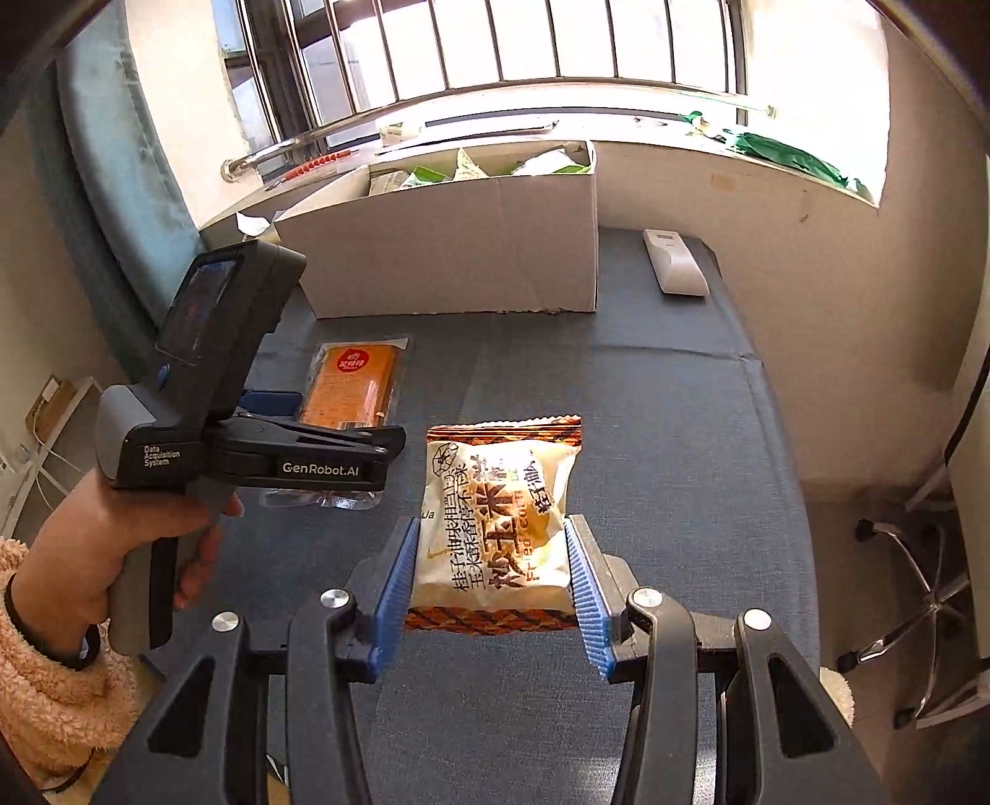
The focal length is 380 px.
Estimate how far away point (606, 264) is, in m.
0.348
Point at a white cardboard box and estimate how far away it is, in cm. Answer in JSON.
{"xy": [500, 241], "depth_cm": 26.2}
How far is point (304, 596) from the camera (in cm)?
17.6
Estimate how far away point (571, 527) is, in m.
0.111
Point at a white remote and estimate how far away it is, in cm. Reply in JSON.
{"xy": [675, 267], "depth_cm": 29.1}
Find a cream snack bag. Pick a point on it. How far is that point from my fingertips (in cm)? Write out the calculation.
Where the fingertips would meet: pixel (493, 535), depth ≈ 12.9 cm
Cream snack bag: pixel (493, 568), depth ≈ 10.5 cm
Forward = object depth - fingertip depth = 10.5 - 12.9 = -2.4 cm
Right of the fingertips ≈ 0.0 cm
Down from the fingertips ≈ 0.3 cm
Straight-line distance = sqrt(forward^2 + right^2 + down^2) = sqrt((-2.4)^2 + 0.0^2 + 0.3^2) = 2.4 cm
